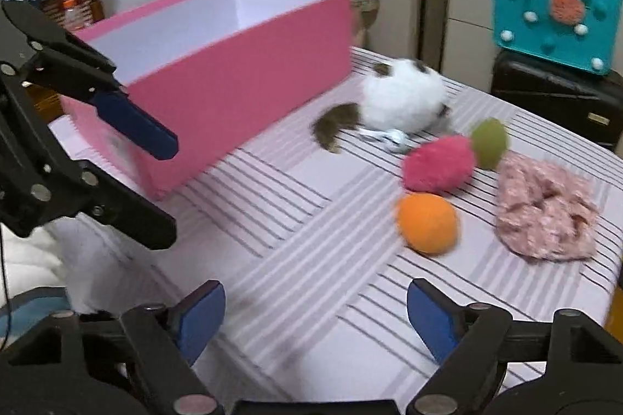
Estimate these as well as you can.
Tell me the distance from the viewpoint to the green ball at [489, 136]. about 0.323 m
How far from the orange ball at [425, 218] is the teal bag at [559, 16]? about 0.734 m
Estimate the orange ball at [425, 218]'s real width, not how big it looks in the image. about 0.042 m
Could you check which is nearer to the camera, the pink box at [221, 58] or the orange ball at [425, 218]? the orange ball
